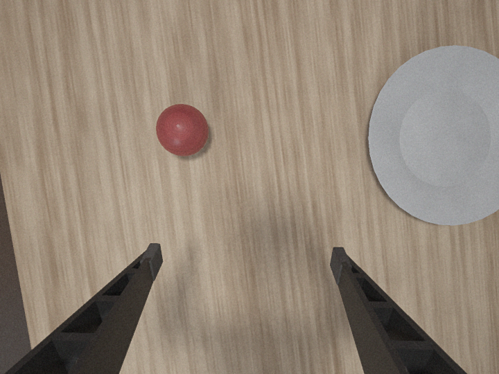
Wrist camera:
> In this image, how far are the gripper's fingertips from point (371, 96), in cm? Answer in JSON.
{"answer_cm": 21}
> Would you say the ball @ (182, 129) is left or right of the gripper? Answer in JSON.
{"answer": "left"}
> My fingers vs the plate @ (440, 136): how far apart, left to right, in cm? Answer in JSON. Use signs: + is right.
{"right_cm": 18}
> What distance is point (366, 73) from the robot's fingertips, in cm? Answer in JSON.
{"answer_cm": 22}
> How far do I shift left or right to line up with point (15, 98), in cm? Answer in JSON. Positive means right.
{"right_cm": -20}
> How far should I advance the hand so its fingertips are level with the ball @ (182, 129), in cm? Answer in JSON.
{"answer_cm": 9}
> how far in front of the tool tip is the plate @ (440, 136), along the approach
Use cm. Answer in JSON.
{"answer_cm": 15}
> What's the approach distance from the fingertips to point (15, 98), in cm? Answer in JSON.
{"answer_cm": 13}
